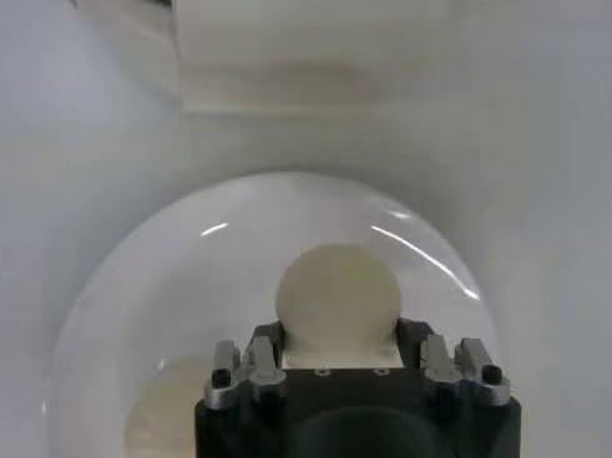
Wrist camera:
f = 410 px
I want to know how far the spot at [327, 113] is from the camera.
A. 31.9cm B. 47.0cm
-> A
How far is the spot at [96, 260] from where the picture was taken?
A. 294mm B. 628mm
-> A
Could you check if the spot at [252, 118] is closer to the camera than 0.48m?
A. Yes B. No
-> A
